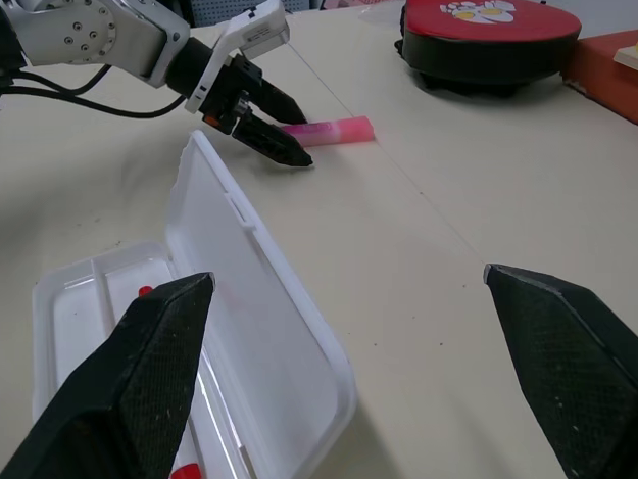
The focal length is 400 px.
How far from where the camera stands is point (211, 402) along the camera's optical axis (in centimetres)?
21.2

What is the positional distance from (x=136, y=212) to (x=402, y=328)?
9.18 inches

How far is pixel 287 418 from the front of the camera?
0.17m

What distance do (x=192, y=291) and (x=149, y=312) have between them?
0.01 m

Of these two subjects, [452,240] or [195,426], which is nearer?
[195,426]

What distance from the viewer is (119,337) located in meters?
0.07

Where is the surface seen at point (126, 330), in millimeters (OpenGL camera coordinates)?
(-33, -15, -68)

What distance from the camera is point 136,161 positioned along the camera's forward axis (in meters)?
0.38

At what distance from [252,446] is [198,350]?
0.12 m

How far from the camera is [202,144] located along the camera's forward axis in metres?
0.23

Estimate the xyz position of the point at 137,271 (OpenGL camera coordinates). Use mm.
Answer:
(-127, -22, -279)

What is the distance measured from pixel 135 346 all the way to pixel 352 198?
0.29 meters

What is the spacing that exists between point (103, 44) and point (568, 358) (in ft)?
1.16

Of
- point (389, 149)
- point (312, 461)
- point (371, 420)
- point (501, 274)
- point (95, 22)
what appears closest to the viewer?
point (501, 274)

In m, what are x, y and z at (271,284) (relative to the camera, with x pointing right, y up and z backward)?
(-0.021, -0.019, -0.174)

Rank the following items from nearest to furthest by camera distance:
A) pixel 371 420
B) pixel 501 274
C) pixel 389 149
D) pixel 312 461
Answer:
1. pixel 501 274
2. pixel 312 461
3. pixel 371 420
4. pixel 389 149

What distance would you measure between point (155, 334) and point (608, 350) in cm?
7.2

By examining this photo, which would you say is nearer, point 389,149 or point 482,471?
point 482,471

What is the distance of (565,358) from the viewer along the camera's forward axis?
0.07 metres

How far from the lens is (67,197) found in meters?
0.35

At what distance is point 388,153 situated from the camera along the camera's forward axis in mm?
402

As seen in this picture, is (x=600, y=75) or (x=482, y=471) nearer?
(x=482, y=471)

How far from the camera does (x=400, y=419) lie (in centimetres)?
21.5
